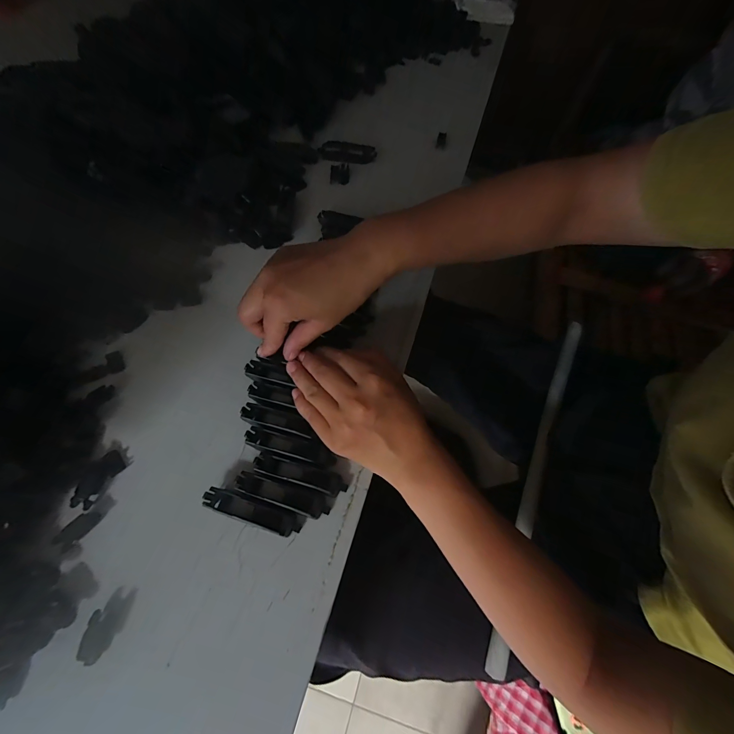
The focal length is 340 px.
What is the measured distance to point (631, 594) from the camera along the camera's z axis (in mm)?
304

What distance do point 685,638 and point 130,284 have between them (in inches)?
23.08

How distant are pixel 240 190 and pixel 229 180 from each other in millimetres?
15

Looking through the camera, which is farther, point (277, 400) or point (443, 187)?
point (443, 187)

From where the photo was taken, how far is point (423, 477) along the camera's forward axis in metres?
0.268

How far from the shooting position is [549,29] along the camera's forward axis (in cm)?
108.9

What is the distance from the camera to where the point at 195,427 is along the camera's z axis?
295mm

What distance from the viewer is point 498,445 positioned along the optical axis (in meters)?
0.469

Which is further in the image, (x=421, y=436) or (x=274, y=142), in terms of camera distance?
(x=274, y=142)

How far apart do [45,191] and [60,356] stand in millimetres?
165

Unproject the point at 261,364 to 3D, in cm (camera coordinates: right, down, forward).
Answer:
(-9.6, -0.2, 31.0)

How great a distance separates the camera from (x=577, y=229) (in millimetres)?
277

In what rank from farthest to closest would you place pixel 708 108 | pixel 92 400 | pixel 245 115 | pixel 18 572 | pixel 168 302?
pixel 708 108 > pixel 245 115 > pixel 168 302 > pixel 92 400 > pixel 18 572

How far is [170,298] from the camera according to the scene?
1.141 ft

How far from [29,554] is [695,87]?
50.25 inches

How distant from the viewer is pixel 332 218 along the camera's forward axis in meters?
0.389

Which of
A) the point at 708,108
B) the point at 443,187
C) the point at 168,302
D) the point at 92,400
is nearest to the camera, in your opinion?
the point at 92,400

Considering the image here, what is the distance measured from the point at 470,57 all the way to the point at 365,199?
416mm

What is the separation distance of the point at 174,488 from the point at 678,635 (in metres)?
0.429

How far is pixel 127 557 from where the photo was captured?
0.249m

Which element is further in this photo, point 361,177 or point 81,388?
point 361,177

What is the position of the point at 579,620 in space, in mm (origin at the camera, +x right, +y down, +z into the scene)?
(139, 165, 222)

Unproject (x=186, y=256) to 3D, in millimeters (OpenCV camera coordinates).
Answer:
(-191, -117, 360)
